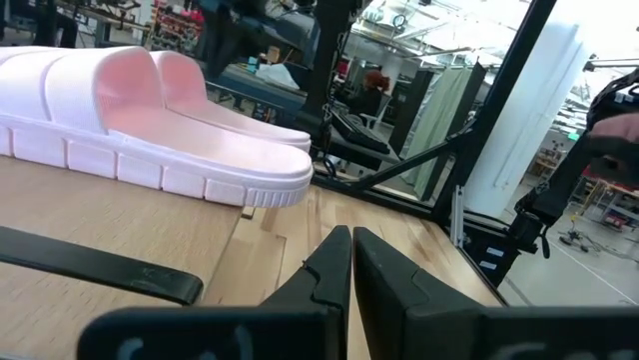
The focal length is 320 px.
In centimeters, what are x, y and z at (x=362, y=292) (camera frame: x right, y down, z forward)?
(1.1, 2.9, 8.6)

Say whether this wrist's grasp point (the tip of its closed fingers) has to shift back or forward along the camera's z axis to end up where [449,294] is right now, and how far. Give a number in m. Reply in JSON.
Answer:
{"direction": "back", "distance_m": 0.048}

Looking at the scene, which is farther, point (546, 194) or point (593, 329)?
point (546, 194)

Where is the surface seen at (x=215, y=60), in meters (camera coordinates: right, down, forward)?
(-0.131, -0.150, 0.392)

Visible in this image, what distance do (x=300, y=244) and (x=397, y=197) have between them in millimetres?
402

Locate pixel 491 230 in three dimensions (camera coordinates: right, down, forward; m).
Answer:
(0.439, 0.122, 0.834)

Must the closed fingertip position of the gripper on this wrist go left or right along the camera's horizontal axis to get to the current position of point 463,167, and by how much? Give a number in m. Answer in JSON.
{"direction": "right", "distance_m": 0.320}

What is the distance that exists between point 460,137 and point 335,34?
1.207 feet

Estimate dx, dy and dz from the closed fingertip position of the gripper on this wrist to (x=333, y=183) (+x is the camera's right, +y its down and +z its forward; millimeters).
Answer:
(18, -19, 666)

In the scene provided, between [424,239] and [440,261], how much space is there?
80 mm

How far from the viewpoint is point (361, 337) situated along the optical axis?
0.34 m

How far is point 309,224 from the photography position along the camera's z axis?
55.7cm

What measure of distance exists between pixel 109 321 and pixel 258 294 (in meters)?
0.34

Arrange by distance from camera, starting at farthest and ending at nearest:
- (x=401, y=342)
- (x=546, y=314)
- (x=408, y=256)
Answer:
(x=408, y=256)
(x=401, y=342)
(x=546, y=314)

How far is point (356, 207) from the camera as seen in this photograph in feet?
2.35

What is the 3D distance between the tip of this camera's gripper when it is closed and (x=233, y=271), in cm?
30.4

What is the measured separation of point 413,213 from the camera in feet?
2.62

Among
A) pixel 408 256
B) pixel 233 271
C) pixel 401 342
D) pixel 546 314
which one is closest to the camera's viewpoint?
pixel 546 314

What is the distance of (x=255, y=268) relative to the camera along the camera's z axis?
39.6cm

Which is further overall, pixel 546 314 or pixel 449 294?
pixel 449 294

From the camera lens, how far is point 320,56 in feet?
2.13

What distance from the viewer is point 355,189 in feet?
2.57

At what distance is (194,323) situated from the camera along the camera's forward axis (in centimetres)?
3.5

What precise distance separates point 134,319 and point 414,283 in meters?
0.05

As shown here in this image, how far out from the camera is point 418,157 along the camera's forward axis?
0.77 meters

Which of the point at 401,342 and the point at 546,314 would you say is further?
the point at 401,342
